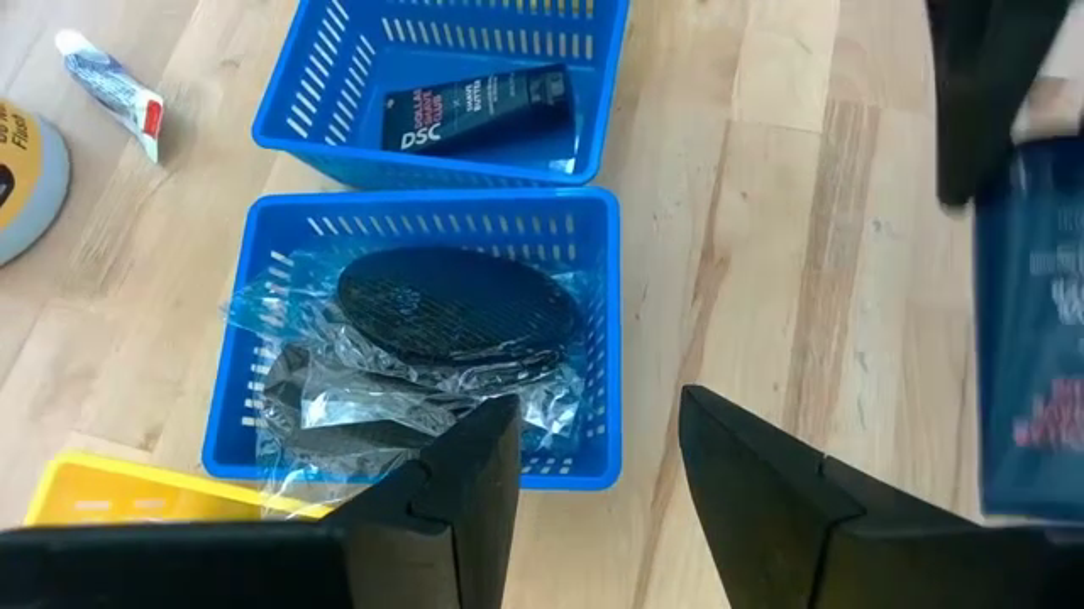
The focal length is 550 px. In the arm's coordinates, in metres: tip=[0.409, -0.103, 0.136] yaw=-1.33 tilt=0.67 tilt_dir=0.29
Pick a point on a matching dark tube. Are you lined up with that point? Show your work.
Matching dark tube: pixel (475, 110)
Where the gripper would land if lowered vertically: (585, 445)
Error right in the image ≈ -0.052 m
Error up in the image ≈ 0.163 m
Image right, in the arm's axes = (cos(yaw), sin(yaw)) = (cos(-1.33), sin(-1.33)) = (0.238, -0.971)
Image up, in the arm's axes = (-sin(yaw), cos(yaw)) = (0.971, 0.238)
Move = error right · image right + error up · image up = -0.052 · (0.238, -0.971) + 0.163 · (0.971, 0.238) = (0.146, 0.089) m
New position = tip + move = (0.409, -0.103) + (0.146, 0.089) = (0.555, -0.014) m
Length of the move = √(0.146² + 0.089²) = 0.171 m
Lined up (within 0.02 m)? 0.171 ≥ 0.02, so no
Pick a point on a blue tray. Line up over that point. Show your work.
Blue tray: pixel (583, 366)
Where the gripper would land if lowered vertically: (585, 445)
Error right in the image ≈ -0.001 m
Error up in the image ≈ 0.029 m
Image right, in the arm's axes = (cos(yaw), sin(yaw)) = (cos(-1.33), sin(-1.33)) = (0.238, -0.971)
Image up, in the arm's axes = (-sin(yaw), cos(yaw)) = (0.971, 0.238)
Move = error right · image right + error up · image up = -0.001 · (0.238, -0.971) + 0.029 · (0.971, 0.238) = (0.028, 0.008) m
New position = tip + move = (0.409, -0.103) + (0.028, 0.008) = (0.437, -0.095) m
Length of the move = √(0.028² + 0.008²) = 0.029 m
Already lined up (within 0.02 m)? 0.029 ≥ 0.02, so no
